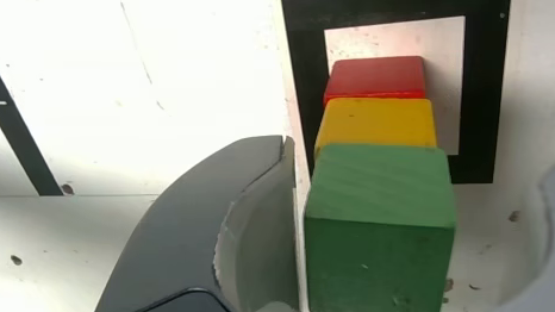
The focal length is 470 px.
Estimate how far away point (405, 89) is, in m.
0.18
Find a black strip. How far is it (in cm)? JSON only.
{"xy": [7, 114], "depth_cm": 27.9}
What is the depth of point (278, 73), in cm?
23.1
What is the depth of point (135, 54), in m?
0.24
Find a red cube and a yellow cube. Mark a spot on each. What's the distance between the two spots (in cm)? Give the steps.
Red cube: pixel (393, 76), depth ≈ 19.6 cm
Yellow cube: pixel (354, 120), depth ≈ 16.8 cm
Offset in the image plane ≈ 3.0 cm
Depth offset = 19.6 - 16.8 = 2.8 cm
Distance = √(offset in the image plane² + depth offset²) = √(3.0² + 2.8²) = 4.1 cm
